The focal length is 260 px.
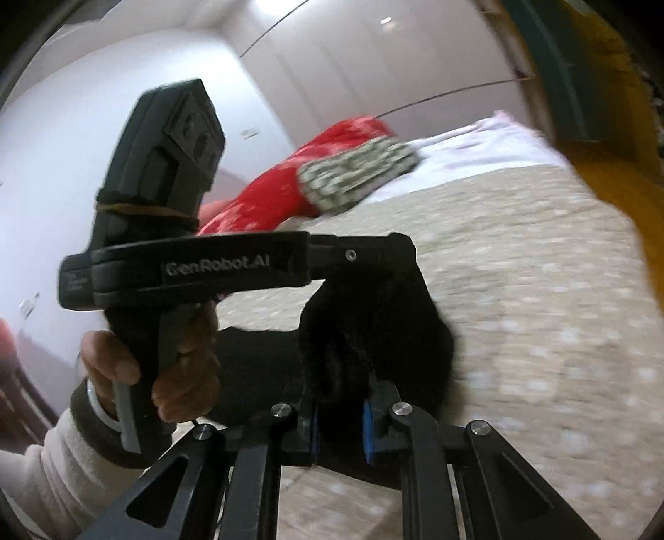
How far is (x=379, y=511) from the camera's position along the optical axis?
13.8cm

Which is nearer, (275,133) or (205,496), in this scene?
(205,496)

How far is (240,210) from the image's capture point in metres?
0.770

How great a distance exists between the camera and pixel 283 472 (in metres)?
0.199

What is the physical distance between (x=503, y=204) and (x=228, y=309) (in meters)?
0.618

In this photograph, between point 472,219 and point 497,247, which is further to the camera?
point 472,219

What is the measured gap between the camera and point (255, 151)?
1978 mm

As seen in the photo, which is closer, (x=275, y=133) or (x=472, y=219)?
(x=472, y=219)

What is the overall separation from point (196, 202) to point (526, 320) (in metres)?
0.280

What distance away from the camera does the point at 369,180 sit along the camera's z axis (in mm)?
729

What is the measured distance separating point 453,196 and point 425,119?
66.09 inches

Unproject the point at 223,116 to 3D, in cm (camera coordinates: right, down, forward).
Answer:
(-96.3, -156.0, 168.7)

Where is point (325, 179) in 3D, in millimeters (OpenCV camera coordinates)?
(-23, -347, 717)

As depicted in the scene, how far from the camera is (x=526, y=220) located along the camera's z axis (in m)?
0.290

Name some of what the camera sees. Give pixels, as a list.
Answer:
- black pants (374, 324)

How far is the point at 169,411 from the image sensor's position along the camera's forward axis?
0.096 meters

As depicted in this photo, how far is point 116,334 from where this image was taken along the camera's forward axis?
3.11 inches

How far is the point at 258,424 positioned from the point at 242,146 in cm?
237.0
